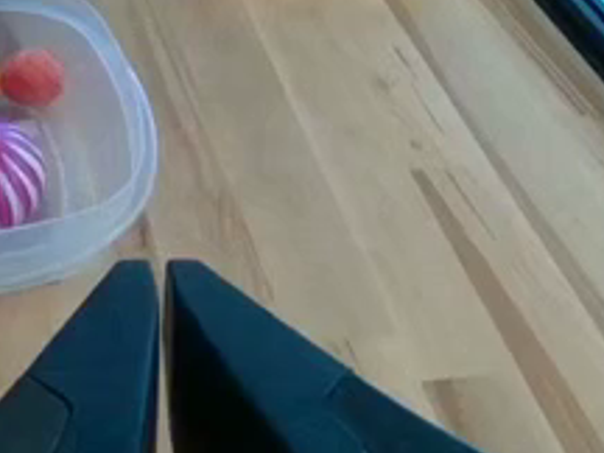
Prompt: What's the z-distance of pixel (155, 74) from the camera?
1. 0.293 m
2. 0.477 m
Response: 2

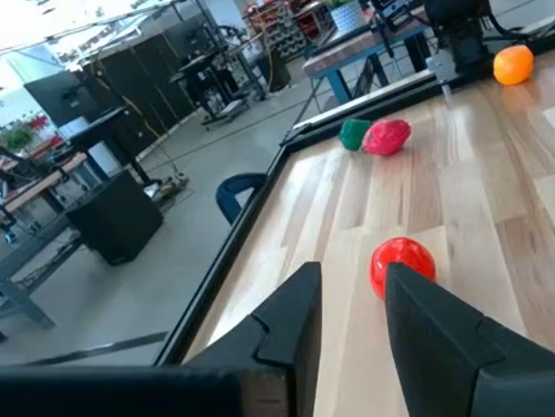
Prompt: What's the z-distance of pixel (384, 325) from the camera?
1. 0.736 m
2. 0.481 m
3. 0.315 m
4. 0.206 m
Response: 3

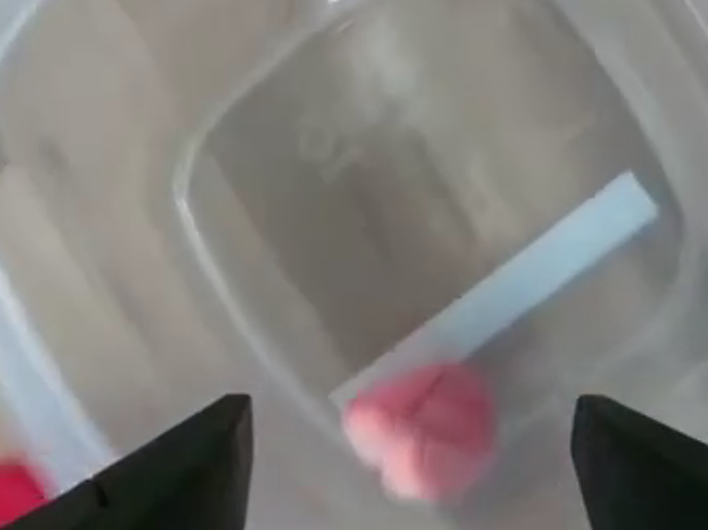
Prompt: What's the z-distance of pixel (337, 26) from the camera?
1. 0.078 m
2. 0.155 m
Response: 2

